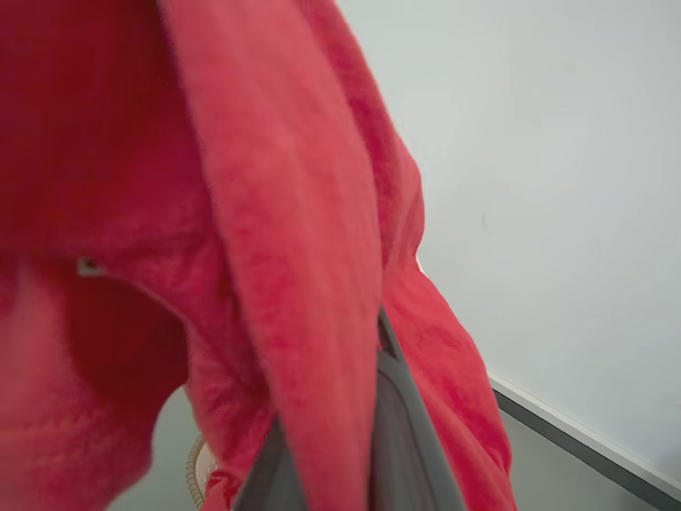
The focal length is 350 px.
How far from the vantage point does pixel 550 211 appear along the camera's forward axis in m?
0.524

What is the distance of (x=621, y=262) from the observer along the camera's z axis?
46.7 centimetres

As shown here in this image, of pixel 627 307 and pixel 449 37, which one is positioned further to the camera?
pixel 449 37

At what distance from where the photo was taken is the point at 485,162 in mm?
582

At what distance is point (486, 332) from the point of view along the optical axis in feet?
2.206

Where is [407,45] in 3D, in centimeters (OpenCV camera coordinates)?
(11.9, -37.1, 63.1)

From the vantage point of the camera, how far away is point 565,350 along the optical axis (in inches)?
22.14

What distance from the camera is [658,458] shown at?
0.487 meters

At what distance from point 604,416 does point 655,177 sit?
0.400 m

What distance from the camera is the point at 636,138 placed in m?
0.422

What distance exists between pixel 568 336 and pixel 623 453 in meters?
0.225

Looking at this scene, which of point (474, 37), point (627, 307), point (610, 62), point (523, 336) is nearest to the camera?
point (610, 62)

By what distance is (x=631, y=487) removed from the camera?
522 mm

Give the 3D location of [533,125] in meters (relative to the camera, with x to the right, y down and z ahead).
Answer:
(0.287, -0.194, 0.510)

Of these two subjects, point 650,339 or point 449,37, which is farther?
point 449,37

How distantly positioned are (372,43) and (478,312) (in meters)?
0.558

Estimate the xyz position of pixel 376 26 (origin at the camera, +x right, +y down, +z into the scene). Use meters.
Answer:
(0.067, -0.425, 0.666)

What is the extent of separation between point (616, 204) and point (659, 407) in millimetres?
323

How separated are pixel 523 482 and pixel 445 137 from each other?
0.626 metres

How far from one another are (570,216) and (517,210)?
0.081m

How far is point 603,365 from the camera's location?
520mm

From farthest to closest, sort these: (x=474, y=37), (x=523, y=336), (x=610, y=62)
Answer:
(x=523, y=336) → (x=474, y=37) → (x=610, y=62)

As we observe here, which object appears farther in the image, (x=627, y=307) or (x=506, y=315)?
(x=506, y=315)
